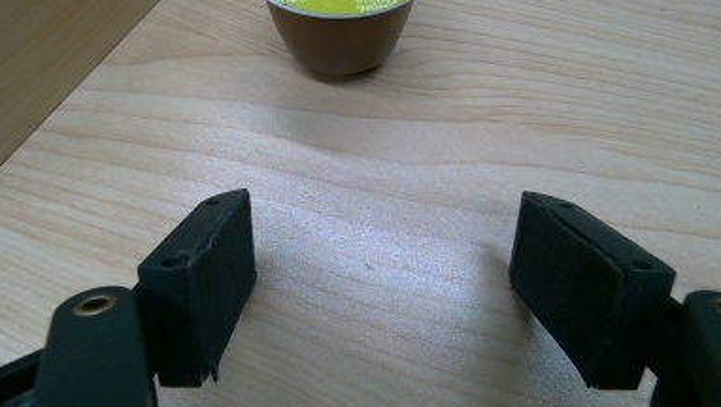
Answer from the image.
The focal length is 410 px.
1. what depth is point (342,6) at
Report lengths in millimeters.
Around 101 mm.
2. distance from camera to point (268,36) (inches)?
I'd say 5.8 in.
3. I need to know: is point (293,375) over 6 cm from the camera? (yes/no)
Yes
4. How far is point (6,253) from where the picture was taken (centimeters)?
It's roughly 10.5 cm from the lens.
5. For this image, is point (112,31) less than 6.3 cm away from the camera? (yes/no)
No
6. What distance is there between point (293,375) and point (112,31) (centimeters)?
Approximately 13.1 cm.
